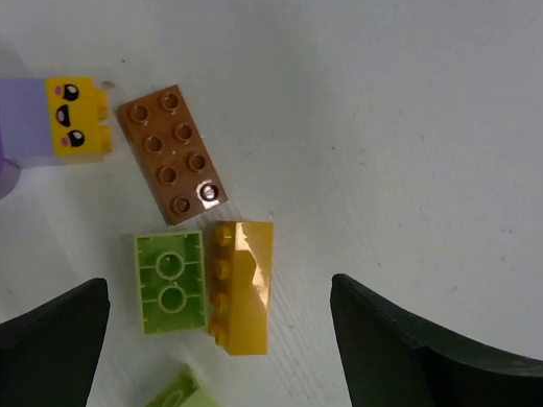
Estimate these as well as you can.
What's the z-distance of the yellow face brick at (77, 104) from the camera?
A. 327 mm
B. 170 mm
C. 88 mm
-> B
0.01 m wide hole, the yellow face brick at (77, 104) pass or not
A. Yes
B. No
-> B
